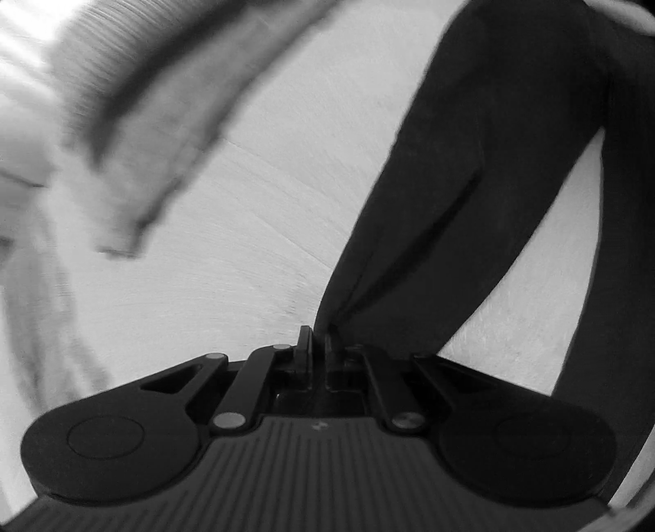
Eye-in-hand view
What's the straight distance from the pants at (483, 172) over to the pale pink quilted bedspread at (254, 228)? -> about 0.246 meters
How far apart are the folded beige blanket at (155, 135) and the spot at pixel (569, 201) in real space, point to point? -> about 0.486 meters
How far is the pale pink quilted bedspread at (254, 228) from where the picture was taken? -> about 0.339 meters
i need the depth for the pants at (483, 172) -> about 0.220 meters
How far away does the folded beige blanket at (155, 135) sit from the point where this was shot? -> about 0.326 meters
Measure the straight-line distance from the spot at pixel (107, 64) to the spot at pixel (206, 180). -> about 0.238 meters
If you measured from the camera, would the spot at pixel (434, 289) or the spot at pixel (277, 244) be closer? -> the spot at pixel (434, 289)
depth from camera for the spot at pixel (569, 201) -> about 0.222 meters
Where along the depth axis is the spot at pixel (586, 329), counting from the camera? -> about 0.197 meters
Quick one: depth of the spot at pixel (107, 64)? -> about 0.250 meters
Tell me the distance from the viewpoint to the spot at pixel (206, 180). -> about 0.385 meters
